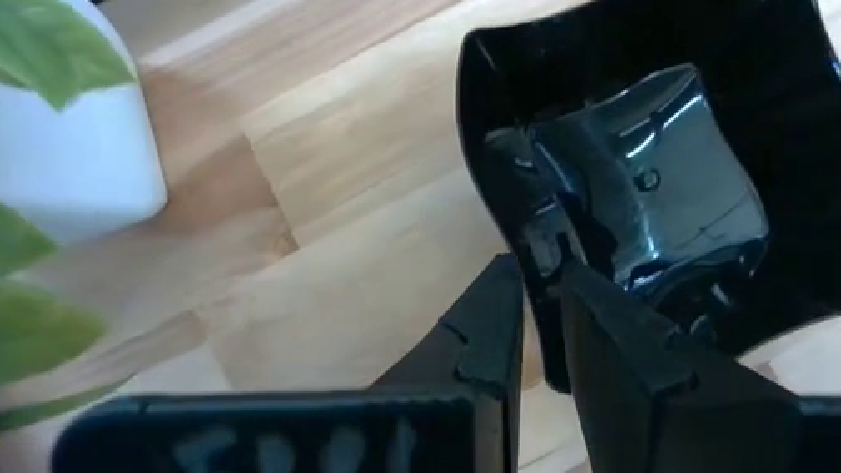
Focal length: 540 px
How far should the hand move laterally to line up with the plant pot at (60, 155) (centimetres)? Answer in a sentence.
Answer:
The sideways correction needed to align the end effector with the plant pot at (60, 155) is 9.9 centimetres left.
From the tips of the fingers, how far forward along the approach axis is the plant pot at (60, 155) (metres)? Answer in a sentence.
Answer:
For the fingertips to be even with the plant pot at (60, 155), the arm must advance 0.008 metres.
